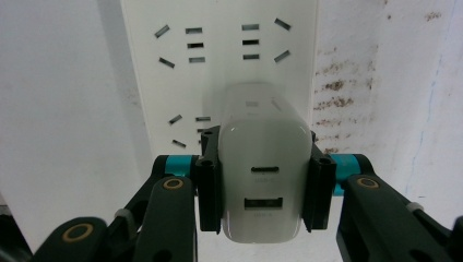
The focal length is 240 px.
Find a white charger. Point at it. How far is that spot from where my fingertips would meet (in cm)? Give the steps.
Where the fingertips would meet: at (250, 144), depth ≈ 11.2 cm
White charger: at (264, 137), depth ≈ 7.3 cm
Forward = object depth - fingertip depth = 7.3 - 11.2 = -3.9 cm
Right of the fingertips ≈ 0.1 cm
Down from the fingertips ≈ -0.5 cm
Straight-line distance = √(forward² + right² + down²) = √((-3.9)² + 0.1² + (-0.5)²) = 3.9 cm
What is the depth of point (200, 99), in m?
0.118
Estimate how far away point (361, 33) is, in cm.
13.1
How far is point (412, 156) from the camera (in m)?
0.160
